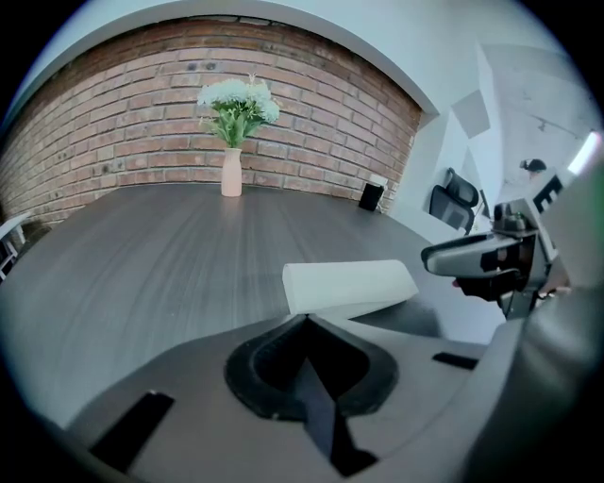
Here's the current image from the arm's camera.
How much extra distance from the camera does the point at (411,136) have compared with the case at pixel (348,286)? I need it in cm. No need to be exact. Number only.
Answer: 48
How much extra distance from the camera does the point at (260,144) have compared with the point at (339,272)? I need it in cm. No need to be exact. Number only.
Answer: 32
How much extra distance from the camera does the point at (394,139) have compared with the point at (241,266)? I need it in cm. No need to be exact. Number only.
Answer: 43
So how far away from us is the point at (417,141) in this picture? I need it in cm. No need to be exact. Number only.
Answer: 61
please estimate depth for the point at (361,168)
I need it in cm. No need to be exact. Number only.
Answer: 64
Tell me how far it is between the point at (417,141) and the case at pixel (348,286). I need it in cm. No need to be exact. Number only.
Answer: 103
